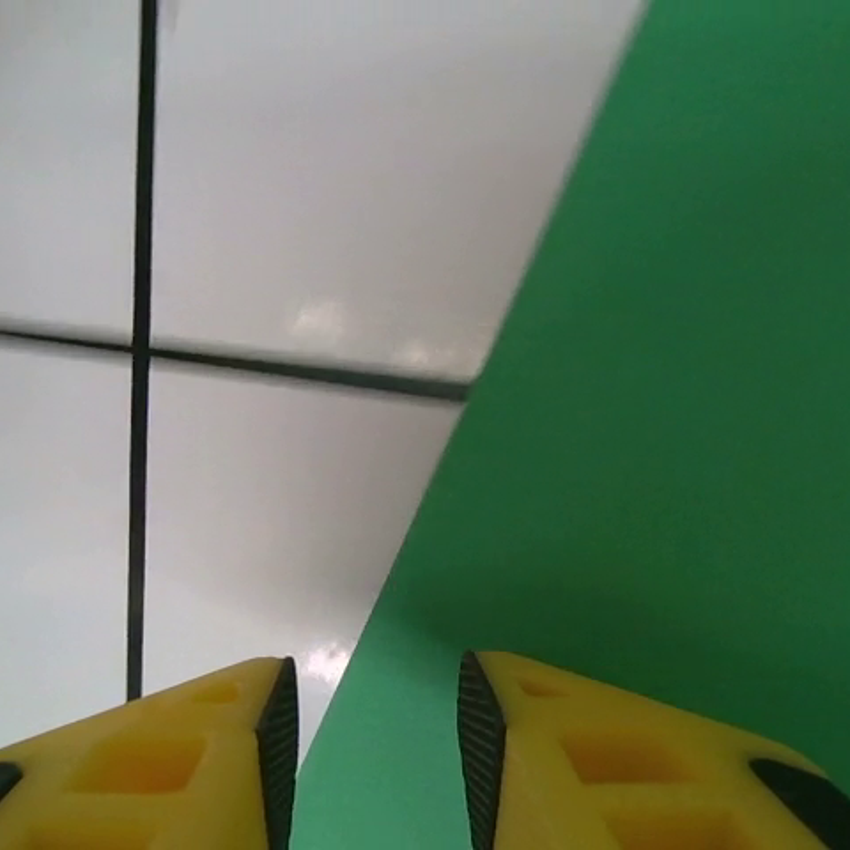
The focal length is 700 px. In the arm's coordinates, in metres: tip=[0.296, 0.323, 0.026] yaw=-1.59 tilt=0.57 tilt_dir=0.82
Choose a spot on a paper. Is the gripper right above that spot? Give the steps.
Paper: pixel (719, 355)
Spot straight below the gripper: (425, 644)
Error right in the picture ~ 0.039 m
Error up in the picture ~ 0.044 m
Picture right, in the arm's axes = (cos(yaw), sin(yaw)) = (cos(-1.59), sin(-1.59)) = (-0.019, -1.000)
Picture up, in the arm's axes = (-sin(yaw), cos(yaw)) = (1.000, -0.019)
Move = error right * picture right + error up * picture up = 0.039 * (-0.019, -1.000) + 0.044 * (1.000, -0.019) = (0.043, -0.040) m
Target = tip + move = (0.296, 0.323) + (0.043, -0.040) = (0.339, 0.283) m
Length of the move = sqrt(0.043**2 + (-0.040)**2) = 0.059 m
Lined up (within 0.02 m)? 0.059 >= 0.02, so no
